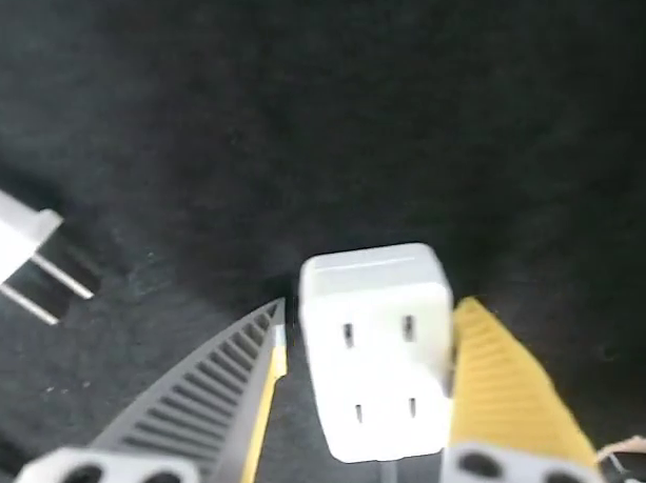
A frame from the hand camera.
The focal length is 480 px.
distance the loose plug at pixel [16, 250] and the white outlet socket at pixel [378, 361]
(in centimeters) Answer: about 8.0cm
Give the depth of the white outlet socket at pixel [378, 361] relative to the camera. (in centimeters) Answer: about 9.8cm
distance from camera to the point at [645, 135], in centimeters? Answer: about 10.1cm
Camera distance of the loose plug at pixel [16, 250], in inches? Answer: about 4.0in
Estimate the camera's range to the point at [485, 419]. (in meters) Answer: about 0.082m
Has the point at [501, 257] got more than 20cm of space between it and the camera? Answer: no
